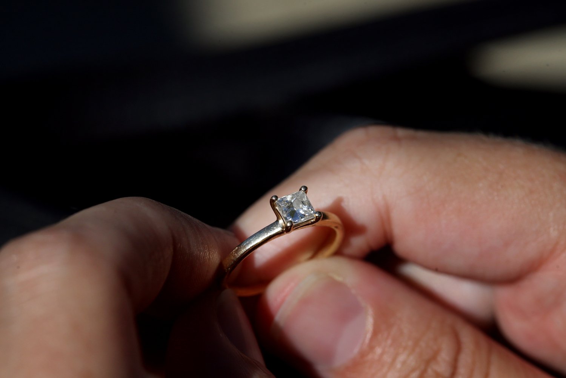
The ring shank near column 274, row 234 from the engagement ring near column 284, row 224, distance? [millimeters] Roughly is fine.
Answer: 2
how long the ring shank is? [millimeters] Roughly is fine.
Answer: 19
